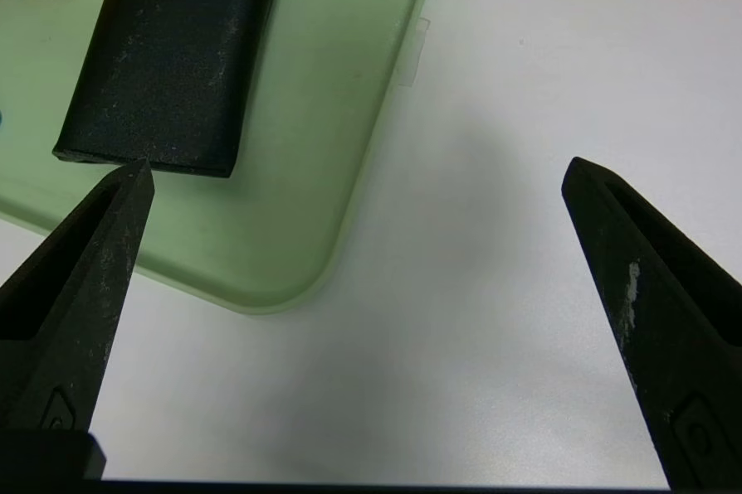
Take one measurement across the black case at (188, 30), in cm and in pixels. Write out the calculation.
Physical size ≈ 6.5 cm
Edge pixels: (101, 9), (257, 47)
Size in the image = √((257 − 101)² + (47 − 9)²) = 161 px
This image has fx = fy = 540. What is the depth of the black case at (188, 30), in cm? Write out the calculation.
Depth = focal length × physical size / size in the image = 540 × 6.5 / 161 = 21.8 cm
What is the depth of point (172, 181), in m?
0.24
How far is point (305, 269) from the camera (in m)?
0.22
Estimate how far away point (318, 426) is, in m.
0.21
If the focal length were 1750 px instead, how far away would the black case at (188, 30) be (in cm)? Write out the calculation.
Depth = focal length × physical size / size in the image = 1750 × 6.5 / 161 = 70.7 cm
